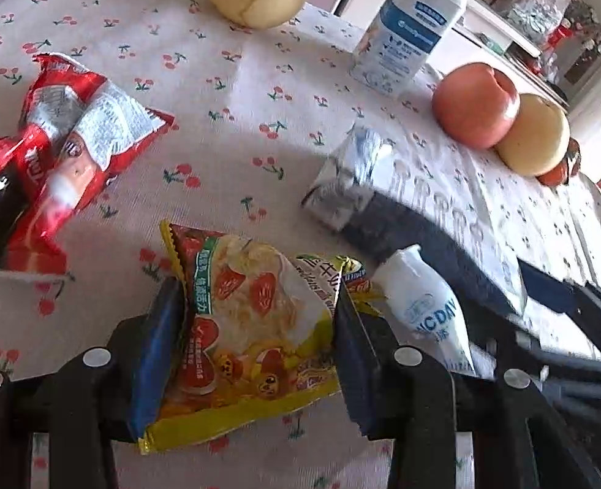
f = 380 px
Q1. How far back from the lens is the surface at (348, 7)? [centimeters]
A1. 107.6

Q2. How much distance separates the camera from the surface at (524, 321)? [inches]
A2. 8.6

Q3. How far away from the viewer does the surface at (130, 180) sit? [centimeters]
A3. 14.6

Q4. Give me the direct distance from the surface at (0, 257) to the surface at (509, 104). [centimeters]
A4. 33.6

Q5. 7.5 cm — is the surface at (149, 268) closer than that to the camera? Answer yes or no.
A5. No

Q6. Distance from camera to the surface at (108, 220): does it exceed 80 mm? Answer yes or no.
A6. Yes

